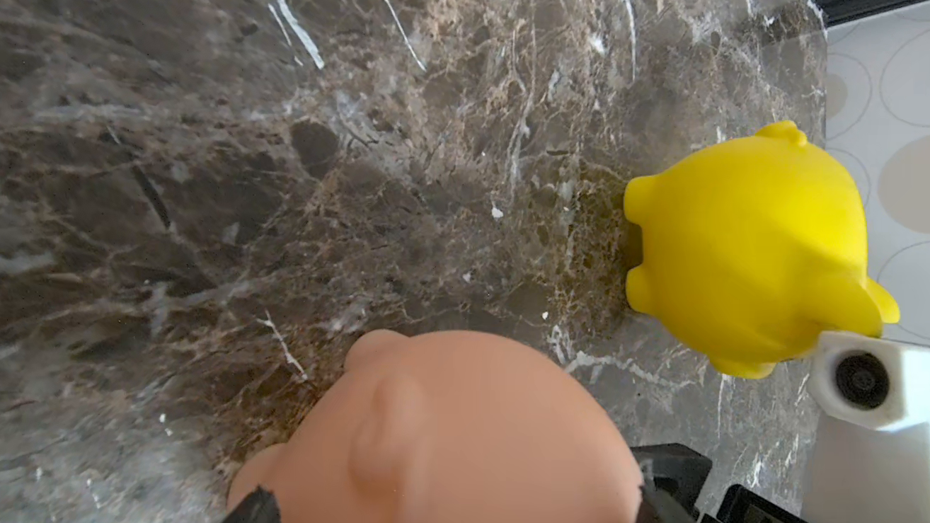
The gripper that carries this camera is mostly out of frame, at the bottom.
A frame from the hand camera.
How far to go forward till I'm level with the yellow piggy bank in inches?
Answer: 5.1 inches
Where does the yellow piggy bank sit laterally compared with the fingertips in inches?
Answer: right by 5.5 inches
